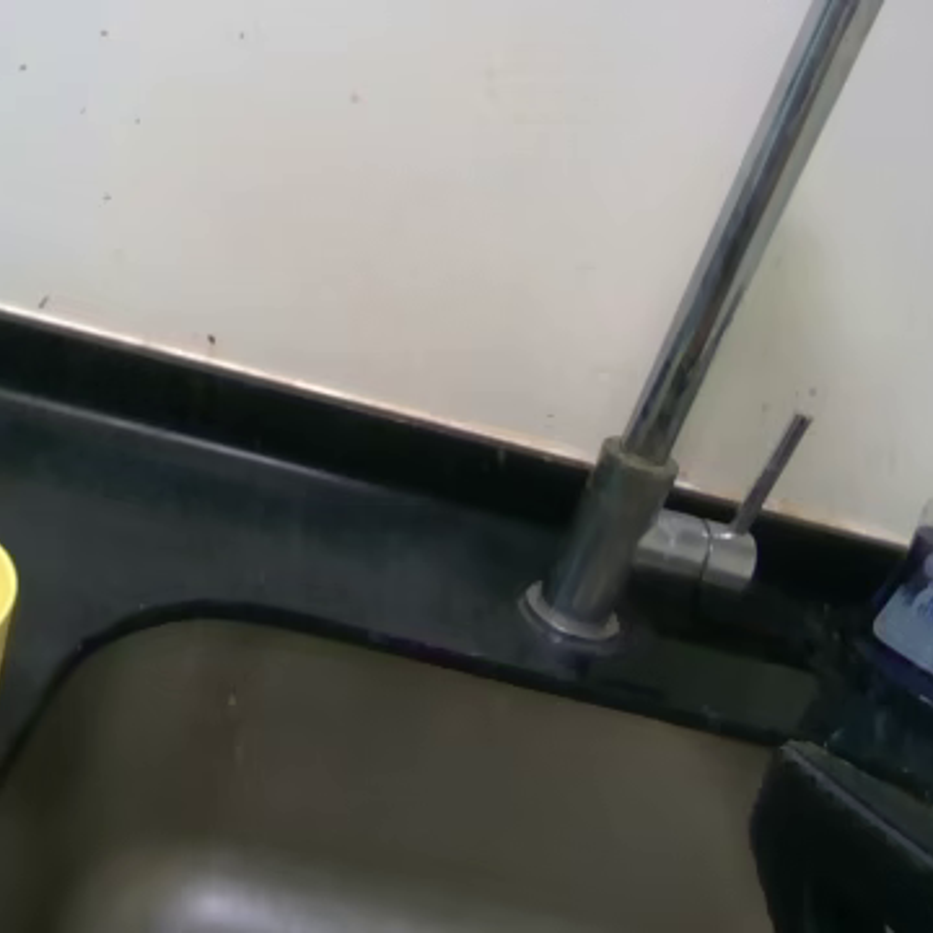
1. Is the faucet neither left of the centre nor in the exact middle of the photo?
yes
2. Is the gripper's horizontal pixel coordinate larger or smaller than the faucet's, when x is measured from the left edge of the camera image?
smaller
